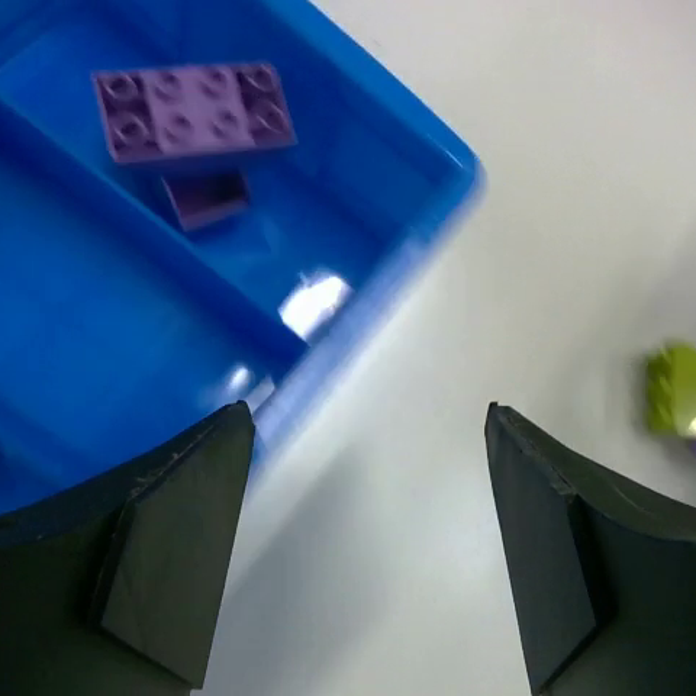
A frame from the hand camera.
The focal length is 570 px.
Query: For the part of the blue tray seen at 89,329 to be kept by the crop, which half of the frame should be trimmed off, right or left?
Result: Right.
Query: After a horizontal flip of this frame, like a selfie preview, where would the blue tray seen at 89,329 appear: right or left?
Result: Right.
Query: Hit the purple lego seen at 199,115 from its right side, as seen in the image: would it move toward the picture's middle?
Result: No.
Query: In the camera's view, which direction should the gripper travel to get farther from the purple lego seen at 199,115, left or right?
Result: Right.
